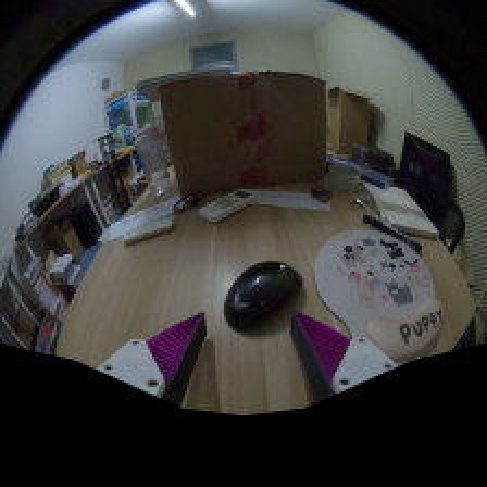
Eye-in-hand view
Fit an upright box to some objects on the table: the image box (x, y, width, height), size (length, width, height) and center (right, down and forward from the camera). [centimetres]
black computer mouse: [224, 261, 78, 69]; [9.6, 5.7, 3.0]; [2.1, 6.1, 21.4] cm

